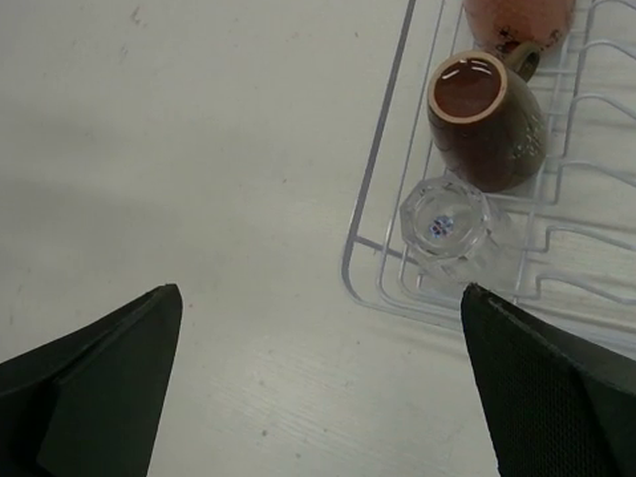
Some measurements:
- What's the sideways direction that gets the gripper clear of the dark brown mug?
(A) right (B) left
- (B)
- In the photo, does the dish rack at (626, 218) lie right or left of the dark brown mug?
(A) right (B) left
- (A)
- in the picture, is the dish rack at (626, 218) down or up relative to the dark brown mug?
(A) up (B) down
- (B)
